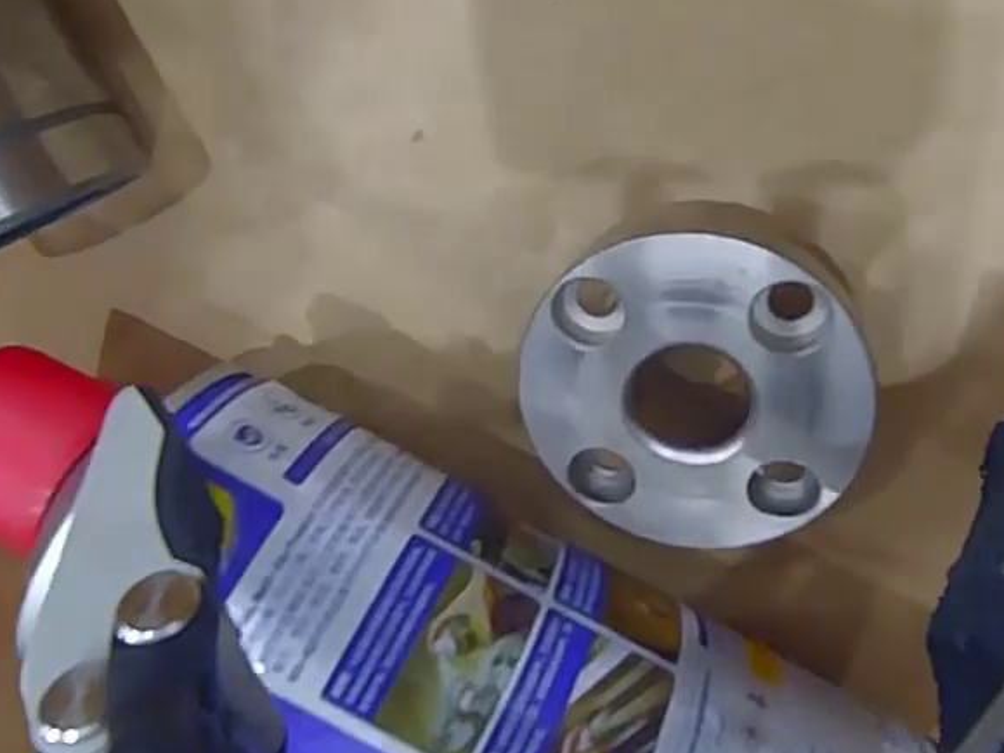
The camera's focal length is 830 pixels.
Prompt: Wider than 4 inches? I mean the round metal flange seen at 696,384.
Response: no

